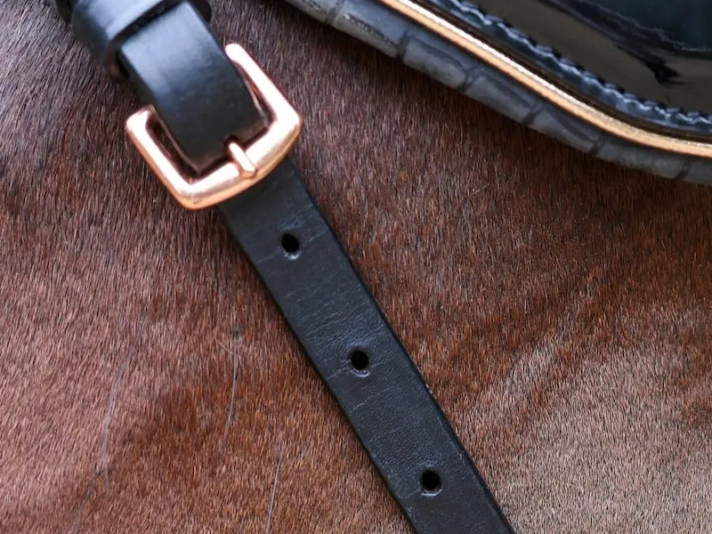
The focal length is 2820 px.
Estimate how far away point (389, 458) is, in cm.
38.9
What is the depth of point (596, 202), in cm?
39.2
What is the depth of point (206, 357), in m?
0.385
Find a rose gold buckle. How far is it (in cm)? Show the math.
Pixel: (236, 153)
Opposite edges: (158, 175), (295, 109)
Size in pixels = sqrt((295 - 158)**2 + (175 - 109)**2) = 152 px
Physical size ~ 2.0 cm
Depth = focal length * physical size / size in pixels = 2820 * 2.0 / 152 = 37.1 cm
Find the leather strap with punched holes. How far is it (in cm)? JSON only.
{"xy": [398, 424], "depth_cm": 38.8}
